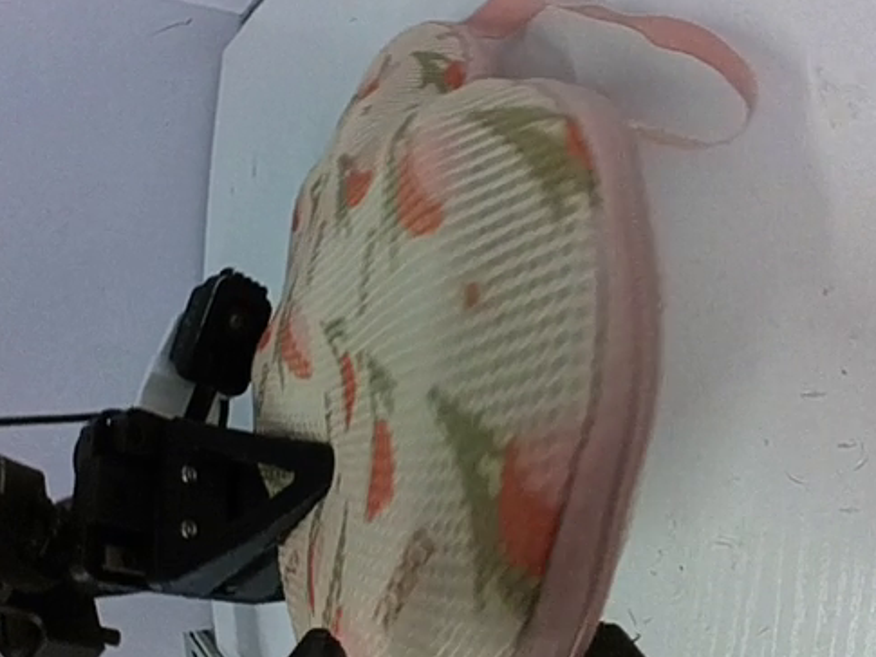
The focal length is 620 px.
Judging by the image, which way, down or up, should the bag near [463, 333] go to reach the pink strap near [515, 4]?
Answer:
up
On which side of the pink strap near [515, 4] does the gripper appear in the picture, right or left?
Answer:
left
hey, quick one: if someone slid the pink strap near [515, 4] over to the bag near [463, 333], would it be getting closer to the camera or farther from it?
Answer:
closer
